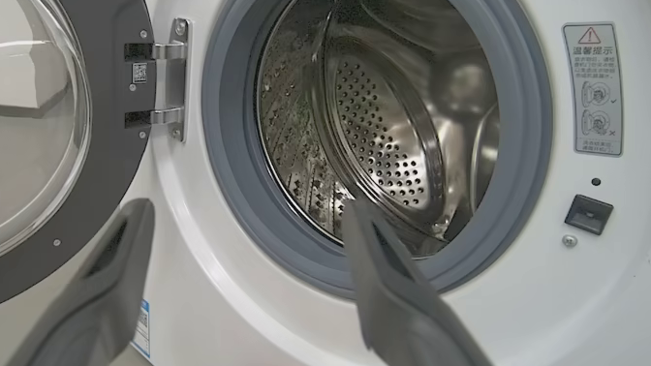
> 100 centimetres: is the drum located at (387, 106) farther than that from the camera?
no
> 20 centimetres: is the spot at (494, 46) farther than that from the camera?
yes
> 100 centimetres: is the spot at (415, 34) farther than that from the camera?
no
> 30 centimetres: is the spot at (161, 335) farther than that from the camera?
yes
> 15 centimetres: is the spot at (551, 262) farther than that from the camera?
yes
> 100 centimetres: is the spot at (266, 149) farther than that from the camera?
no
